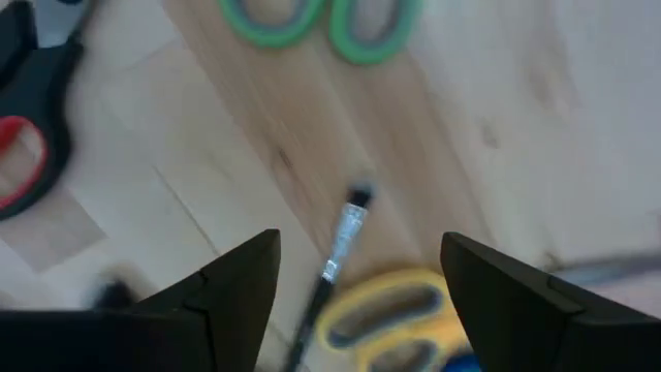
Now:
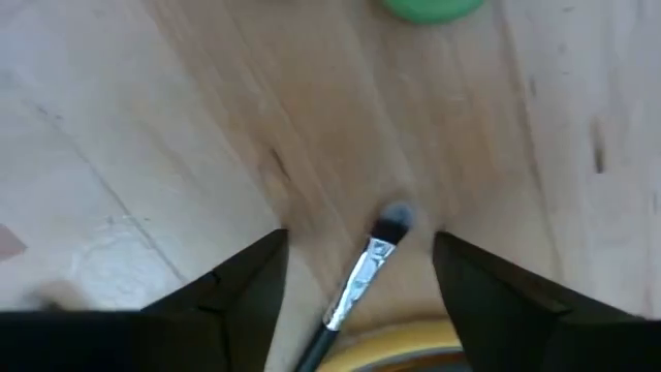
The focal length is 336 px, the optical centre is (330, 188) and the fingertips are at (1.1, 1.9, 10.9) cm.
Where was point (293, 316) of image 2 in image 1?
[298, 276]
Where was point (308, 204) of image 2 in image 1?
[305, 187]
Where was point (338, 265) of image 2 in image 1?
[328, 229]
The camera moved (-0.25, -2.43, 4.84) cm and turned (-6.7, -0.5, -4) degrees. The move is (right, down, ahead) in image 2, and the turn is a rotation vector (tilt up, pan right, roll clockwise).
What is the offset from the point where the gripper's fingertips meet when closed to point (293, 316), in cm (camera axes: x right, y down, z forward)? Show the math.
In image 1: (298, 276)
Lens distortion: small
Without the rotation = (298, 276) rotated by (6.7, 0.5, 4) degrees = (297, 233)
Shift in y = 233 − 316 = -83 px
Pixels from centre = 233 − 188 = 45 px
Depth = (focal length × move down − pixels from centre × move ahead) / shift = (336 × (-2.43) − 45 × 4.84) / (-83) = (-816.48 − 217.8) / (-83) = -1034.28 / (-83) = 12.5 cm
Right of the camera = (x − centre x) × depth / focal length = (293 − 330) × 12.5 / 336 = -1.4 cm
Down from the camera = (y − centre y) × depth / focal length = (316 − 188) × 12.5 / 336 = 4.8 cm
From the fingertips = (right, down, depth) − fingertips = (-1.4, 4.8, 12.5) − (1.1, 1.9, 10.9) = (-2.5, 2.9, 1.6) cm
Between the fingers? no
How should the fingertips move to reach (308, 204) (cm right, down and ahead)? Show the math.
In image 1: (305, 187)
Lens distortion: small
Without the rotation = (305, 187) rotated by (6.7, 0.5, 4) degrees = (309, 146)
Shift in y = 146 − 204 = -58 px
Pixels from centre = 146 − 188 = -42 px
Depth = (focal length × move down − pixels from centre × move ahead) / shift = (336 × (-2.43) − (-42) × 4.84) / (-58) = (-816.48 − (-203.28)) / (-58) = -613.2 / (-58) = 10.6 cm
Right of the camera = (x − centre x) × depth / focal length = (308 − 330) × 10.6 / 336 = -0.7 cm
Down from the camera = (y − centre y) × depth / focal length = (204 − 188) × 10.6 / 336 = 0.5 cm
From the fingertips = (right, down, depth) − fingertips = (-0.7, 0.5, 10.6) − (1.1, 1.9, 10.9) = (-1.8, -1.4, -0.3) cm
Between the fingers? maybe
